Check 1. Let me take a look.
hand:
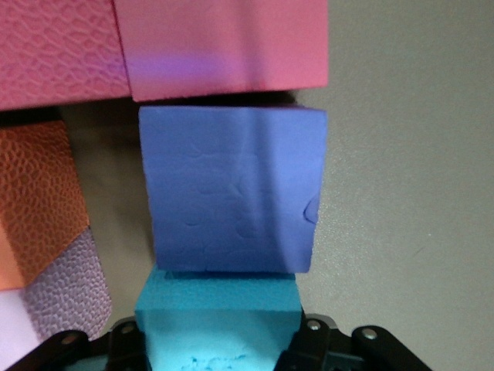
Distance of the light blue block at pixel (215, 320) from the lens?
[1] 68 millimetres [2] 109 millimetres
2
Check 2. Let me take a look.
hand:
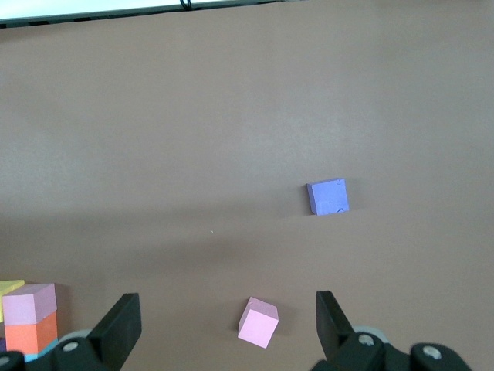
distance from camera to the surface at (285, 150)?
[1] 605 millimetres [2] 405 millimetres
1
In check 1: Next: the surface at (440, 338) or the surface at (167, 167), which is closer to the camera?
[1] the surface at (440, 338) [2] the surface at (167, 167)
2
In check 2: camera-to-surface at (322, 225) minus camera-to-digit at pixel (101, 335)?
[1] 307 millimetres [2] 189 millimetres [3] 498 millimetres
3
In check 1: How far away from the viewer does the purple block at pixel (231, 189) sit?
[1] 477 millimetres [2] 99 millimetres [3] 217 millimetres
2
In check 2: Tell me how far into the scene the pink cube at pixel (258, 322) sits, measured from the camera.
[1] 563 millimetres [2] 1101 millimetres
1
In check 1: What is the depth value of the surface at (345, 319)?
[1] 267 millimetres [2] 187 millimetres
2
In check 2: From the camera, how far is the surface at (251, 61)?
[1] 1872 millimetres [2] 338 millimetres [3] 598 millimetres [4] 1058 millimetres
3
